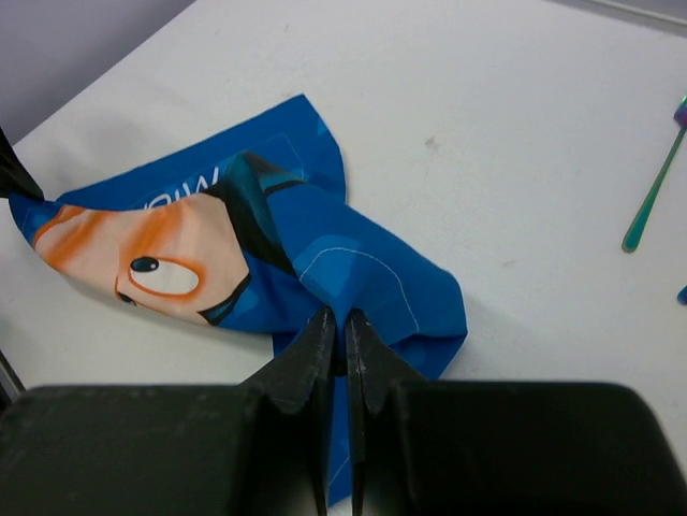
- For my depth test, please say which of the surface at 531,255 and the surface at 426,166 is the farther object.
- Between the surface at 426,166 and the surface at 531,255, the one that lies farther from the camera is the surface at 426,166.
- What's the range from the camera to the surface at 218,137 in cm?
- From the lens, the surface at 218,137 is about 49.7 cm away.
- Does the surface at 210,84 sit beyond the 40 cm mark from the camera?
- yes
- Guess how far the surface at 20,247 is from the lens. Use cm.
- The camera depth at the surface at 20,247 is 47.7 cm.
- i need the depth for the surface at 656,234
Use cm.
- The camera depth at the surface at 656,234 is 34.7 cm.
